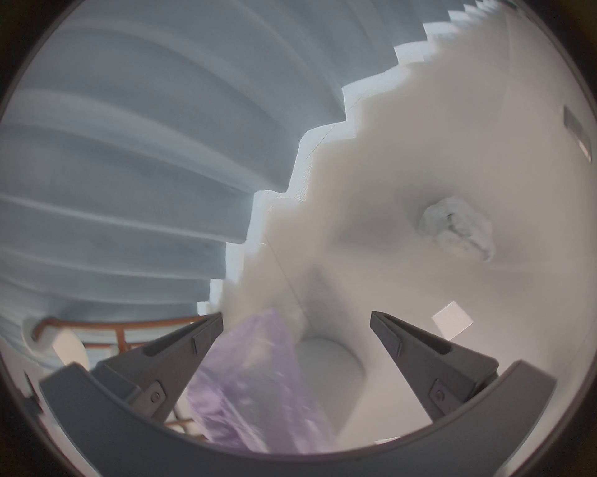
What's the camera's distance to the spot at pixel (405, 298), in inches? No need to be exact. 9 in.
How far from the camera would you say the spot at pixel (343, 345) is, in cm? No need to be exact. 27 cm.
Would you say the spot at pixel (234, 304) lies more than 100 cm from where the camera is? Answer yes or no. No.
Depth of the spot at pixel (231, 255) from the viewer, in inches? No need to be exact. 22 in.
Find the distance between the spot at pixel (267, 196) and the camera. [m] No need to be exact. 0.46 m.
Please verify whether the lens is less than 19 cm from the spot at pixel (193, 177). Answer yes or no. No.
